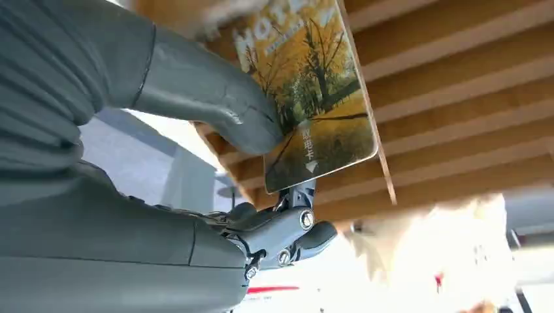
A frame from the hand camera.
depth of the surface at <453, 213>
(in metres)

0.718 metres

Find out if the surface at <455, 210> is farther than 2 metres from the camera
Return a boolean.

false

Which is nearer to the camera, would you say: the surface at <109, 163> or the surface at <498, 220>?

the surface at <498, 220>

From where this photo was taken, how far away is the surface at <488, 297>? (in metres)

0.724 metres

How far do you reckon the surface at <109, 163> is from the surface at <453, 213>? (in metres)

2.043 metres

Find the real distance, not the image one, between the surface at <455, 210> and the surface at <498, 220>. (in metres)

0.207 metres

